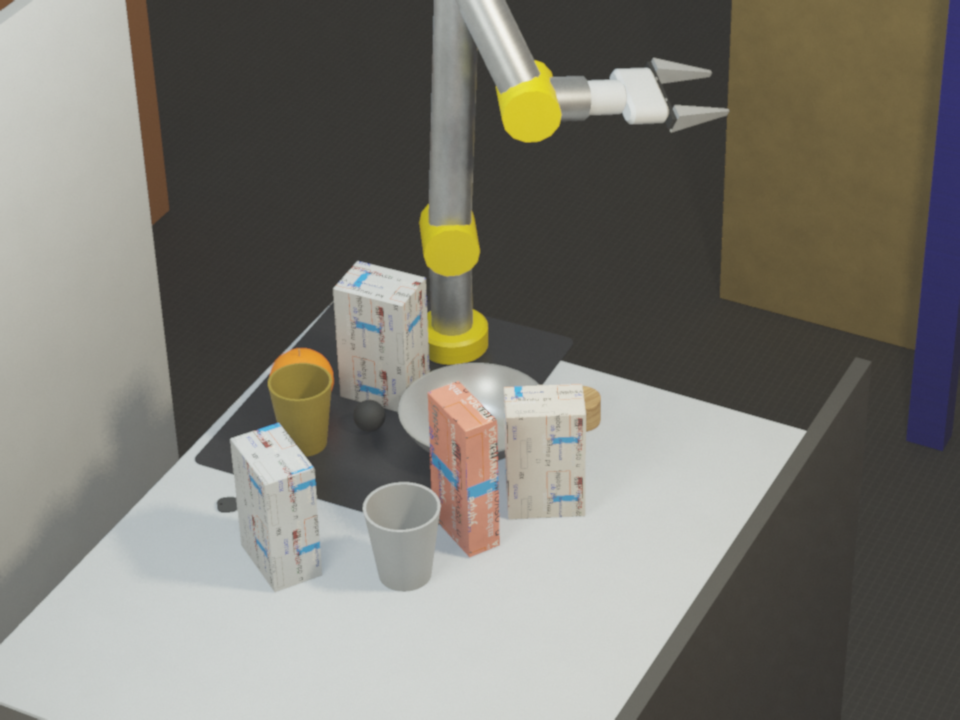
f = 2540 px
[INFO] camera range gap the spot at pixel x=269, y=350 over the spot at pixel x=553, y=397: 166 cm
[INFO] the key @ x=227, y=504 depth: 303 cm
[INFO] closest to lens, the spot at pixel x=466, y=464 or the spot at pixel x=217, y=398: The spot at pixel x=466, y=464
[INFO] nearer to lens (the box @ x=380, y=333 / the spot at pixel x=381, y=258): The box @ x=380, y=333
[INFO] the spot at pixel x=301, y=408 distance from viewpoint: 305 cm
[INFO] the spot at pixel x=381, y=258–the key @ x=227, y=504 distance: 184 cm
